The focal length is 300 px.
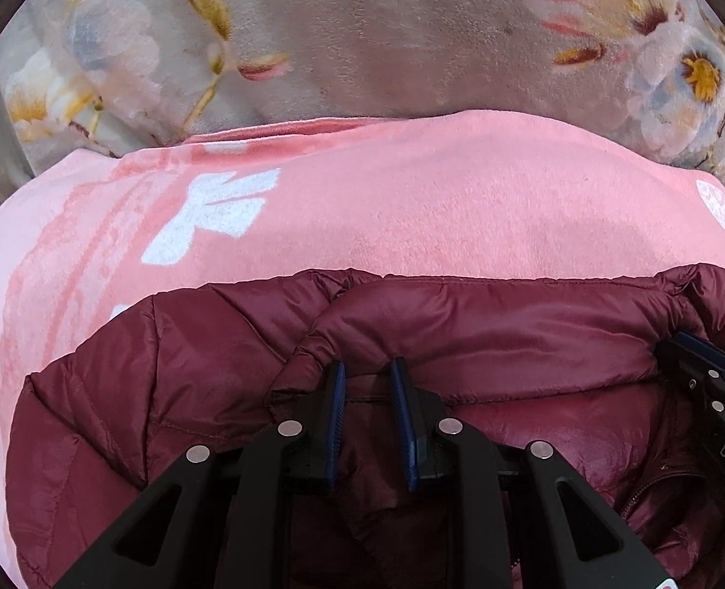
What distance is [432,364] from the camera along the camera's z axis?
111 millimetres

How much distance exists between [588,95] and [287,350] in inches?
12.54

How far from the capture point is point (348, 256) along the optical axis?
152 millimetres

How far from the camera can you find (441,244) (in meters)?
0.147

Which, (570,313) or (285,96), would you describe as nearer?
(570,313)

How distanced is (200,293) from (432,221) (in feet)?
0.408

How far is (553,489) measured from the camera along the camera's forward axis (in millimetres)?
50

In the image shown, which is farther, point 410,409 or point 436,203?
point 436,203

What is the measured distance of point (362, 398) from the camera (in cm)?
10.8

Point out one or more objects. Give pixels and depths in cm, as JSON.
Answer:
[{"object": "pink blanket", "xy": [411, 203], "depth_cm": 16.5}, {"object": "grey floral plush cover", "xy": [362, 42], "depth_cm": 16.4}, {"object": "maroon quilted puffer jacket", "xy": [484, 325], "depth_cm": 11.0}]

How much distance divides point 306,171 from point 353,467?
0.190m

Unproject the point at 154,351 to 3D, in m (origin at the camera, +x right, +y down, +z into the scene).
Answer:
(-0.093, 0.025, 0.110)

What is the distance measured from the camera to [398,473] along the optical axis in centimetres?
8.6

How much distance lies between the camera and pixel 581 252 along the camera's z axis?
13.2cm

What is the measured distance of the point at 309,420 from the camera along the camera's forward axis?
8.3cm

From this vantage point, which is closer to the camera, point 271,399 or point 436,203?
point 271,399

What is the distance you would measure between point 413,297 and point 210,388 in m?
0.089

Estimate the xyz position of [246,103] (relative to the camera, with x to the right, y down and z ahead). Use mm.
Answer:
(-102, -169, 214)
